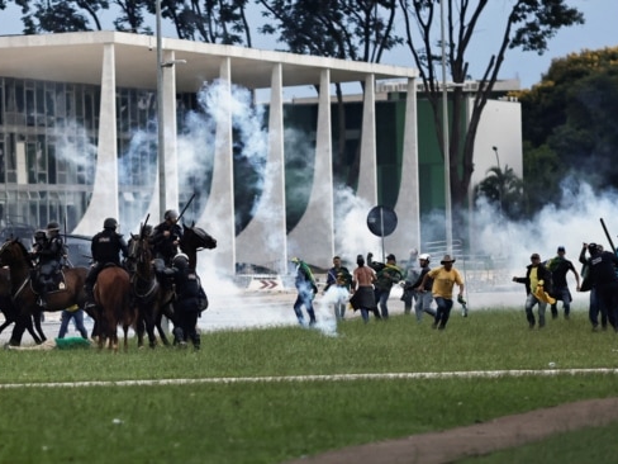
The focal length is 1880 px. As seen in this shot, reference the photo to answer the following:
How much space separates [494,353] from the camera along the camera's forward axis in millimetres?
28780

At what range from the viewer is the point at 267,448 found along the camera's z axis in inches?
614

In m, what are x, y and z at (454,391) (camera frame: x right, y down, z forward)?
(1.59, 1.74, 20.58)

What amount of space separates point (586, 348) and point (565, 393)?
974 centimetres

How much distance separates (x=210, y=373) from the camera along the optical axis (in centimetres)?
2445

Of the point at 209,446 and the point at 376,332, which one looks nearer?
the point at 209,446

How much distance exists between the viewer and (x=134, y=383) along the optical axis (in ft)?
74.0

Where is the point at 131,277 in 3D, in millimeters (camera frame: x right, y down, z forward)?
(-2936, 742, 30917)

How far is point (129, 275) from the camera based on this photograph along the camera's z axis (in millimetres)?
31135

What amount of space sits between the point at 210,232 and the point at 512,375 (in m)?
56.9

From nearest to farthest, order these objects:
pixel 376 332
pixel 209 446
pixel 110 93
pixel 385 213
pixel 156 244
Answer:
pixel 209 446, pixel 156 244, pixel 376 332, pixel 385 213, pixel 110 93

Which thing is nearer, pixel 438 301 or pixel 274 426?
pixel 274 426

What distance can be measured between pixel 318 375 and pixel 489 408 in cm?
538

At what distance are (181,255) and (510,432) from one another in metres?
14.1

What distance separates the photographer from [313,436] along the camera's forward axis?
1630 cm

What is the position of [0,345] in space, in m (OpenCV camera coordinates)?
(-5.68, 2.09, 34.49)

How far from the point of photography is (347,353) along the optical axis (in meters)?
29.1

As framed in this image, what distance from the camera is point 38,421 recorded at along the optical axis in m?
17.8

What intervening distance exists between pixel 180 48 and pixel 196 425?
195 ft

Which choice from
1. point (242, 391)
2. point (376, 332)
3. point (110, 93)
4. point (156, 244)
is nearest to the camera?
point (242, 391)

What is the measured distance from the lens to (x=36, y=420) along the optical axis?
1792 cm

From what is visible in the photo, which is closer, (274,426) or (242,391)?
(274,426)

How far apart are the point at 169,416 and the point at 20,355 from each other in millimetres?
11409
